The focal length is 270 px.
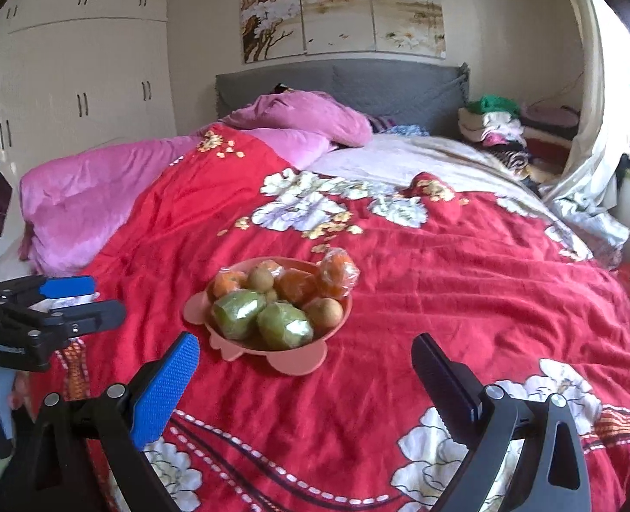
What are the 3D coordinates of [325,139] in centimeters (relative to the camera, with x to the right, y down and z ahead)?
(4.5, -45.2, 95.9)

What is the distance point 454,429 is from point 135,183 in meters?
0.562

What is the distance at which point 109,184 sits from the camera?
399 millimetres

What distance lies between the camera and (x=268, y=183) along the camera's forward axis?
1.890ft

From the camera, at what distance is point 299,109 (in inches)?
34.94

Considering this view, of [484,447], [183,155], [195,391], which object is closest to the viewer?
[484,447]

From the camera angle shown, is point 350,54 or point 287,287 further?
point 350,54

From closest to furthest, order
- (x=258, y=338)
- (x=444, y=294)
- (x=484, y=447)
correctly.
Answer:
(x=484, y=447) < (x=258, y=338) < (x=444, y=294)

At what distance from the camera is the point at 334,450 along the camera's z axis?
13.9cm

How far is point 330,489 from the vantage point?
0.115 metres

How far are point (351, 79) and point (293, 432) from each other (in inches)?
85.39

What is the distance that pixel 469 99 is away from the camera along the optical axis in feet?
4.979

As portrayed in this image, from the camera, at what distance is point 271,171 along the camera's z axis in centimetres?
58.4

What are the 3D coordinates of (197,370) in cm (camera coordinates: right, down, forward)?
(-10.2, 10.0, 20.0)

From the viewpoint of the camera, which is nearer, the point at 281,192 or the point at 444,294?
the point at 444,294

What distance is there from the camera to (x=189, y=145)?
1.701 ft

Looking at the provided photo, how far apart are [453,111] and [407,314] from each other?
2021 millimetres

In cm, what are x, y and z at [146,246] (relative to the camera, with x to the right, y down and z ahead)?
(-28.4, -1.8, 38.2)

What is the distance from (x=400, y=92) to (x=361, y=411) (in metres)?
2.097

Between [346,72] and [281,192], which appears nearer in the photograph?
[281,192]

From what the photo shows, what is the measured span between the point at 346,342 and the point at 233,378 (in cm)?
10.0

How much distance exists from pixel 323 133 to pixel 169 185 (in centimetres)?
70.1

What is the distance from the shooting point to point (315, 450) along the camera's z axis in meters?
0.140
